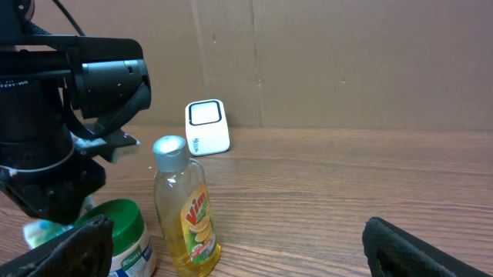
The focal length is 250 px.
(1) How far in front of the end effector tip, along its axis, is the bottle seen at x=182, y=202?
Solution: 119 millimeters
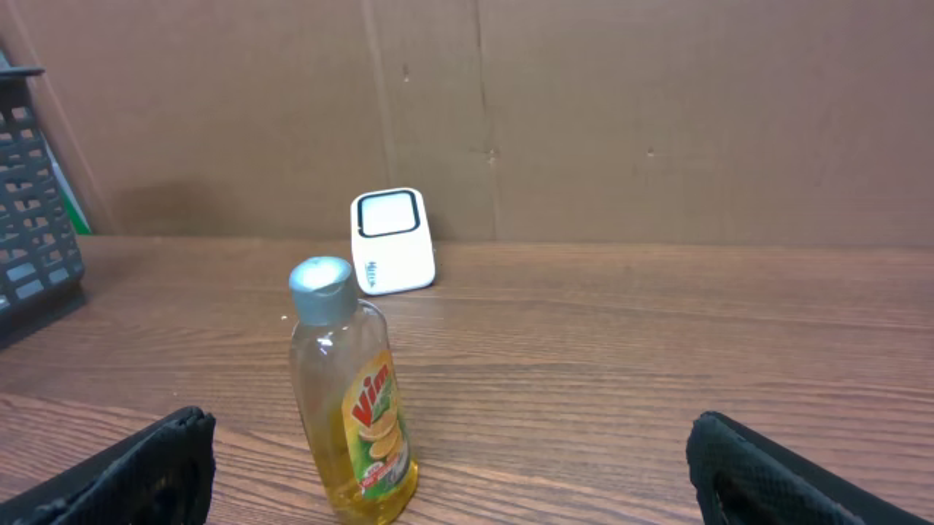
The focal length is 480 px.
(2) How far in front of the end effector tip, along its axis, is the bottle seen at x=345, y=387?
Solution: 119 millimeters
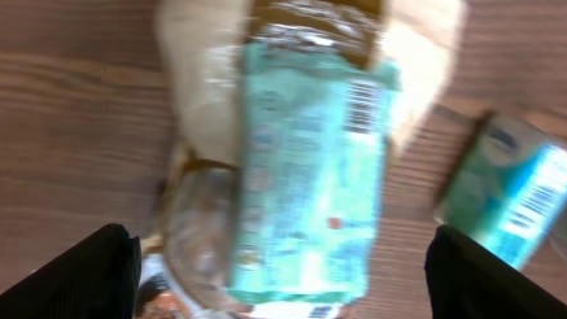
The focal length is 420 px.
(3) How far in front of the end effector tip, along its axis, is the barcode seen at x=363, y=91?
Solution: 113 millimeters
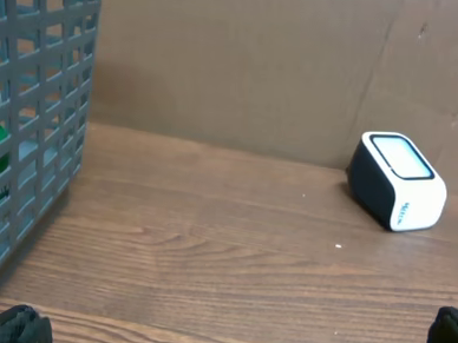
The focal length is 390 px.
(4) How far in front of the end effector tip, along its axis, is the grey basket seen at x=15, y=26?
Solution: 155 millimeters
